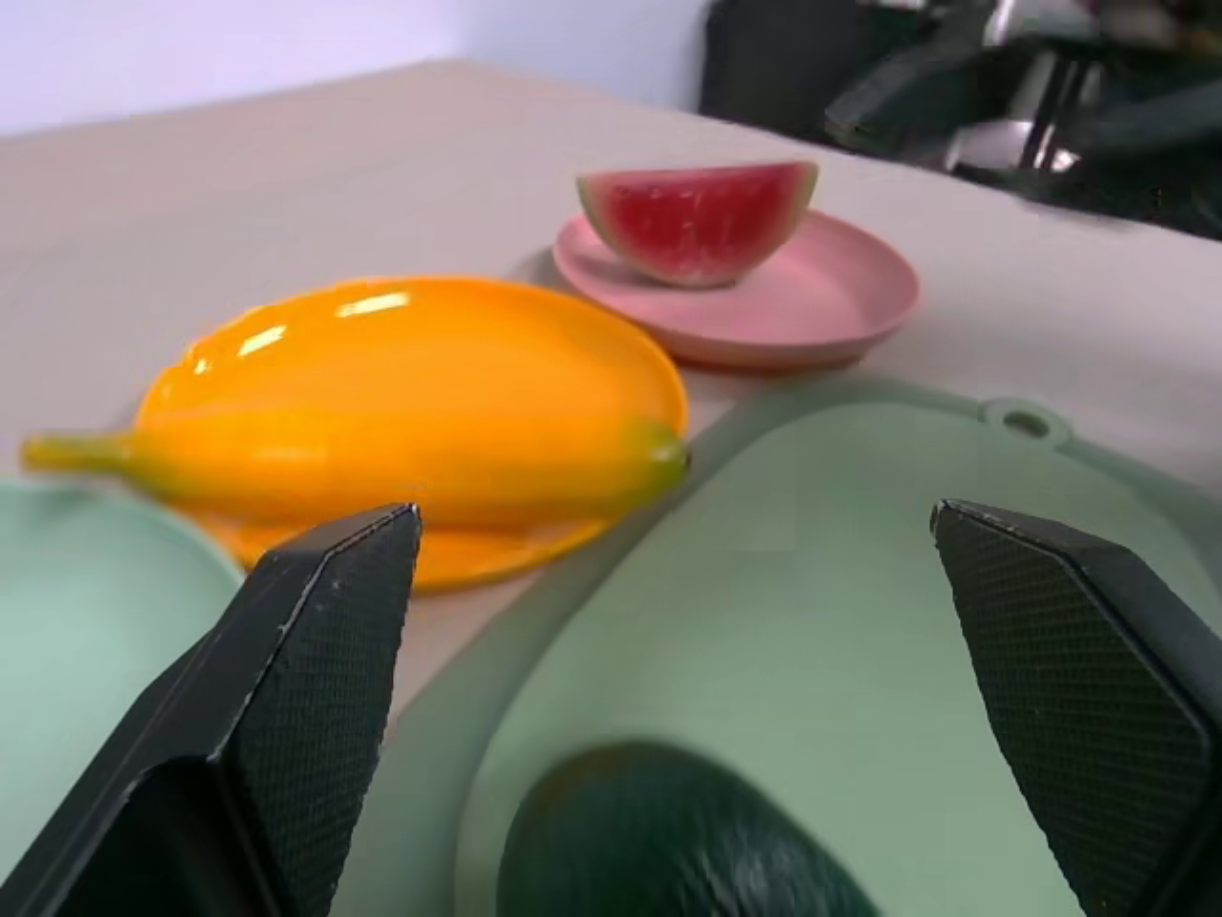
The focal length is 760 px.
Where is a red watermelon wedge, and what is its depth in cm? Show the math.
Location: (695, 216)
Edge pixels: (597, 232), (799, 222)
Size in pixels = sqrt((799 - 597)^2 + (232 - 222)^2) = 202 px
True size: about 10.7 cm
Depth = focal length * true size / size in pixels = 760 * 10.7 / 202 = 40.3 cm
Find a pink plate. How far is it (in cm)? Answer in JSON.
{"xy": [762, 298], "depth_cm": 40.4}
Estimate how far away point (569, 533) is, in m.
0.240
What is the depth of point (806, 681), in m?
0.206
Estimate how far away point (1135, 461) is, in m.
0.305
